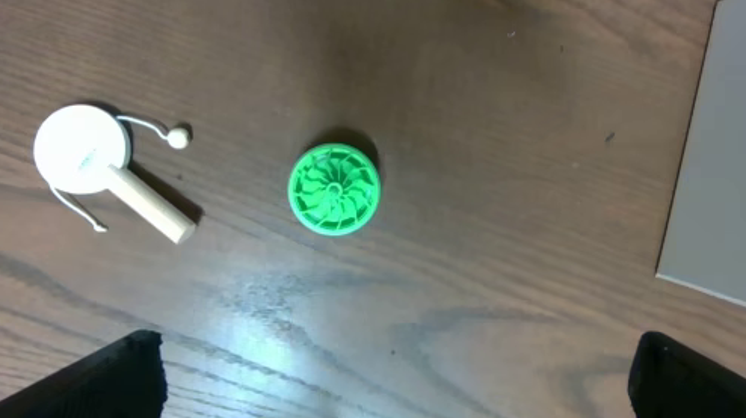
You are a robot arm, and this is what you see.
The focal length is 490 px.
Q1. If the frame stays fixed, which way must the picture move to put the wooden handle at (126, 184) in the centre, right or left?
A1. right

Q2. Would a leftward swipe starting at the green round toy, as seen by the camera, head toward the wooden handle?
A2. yes

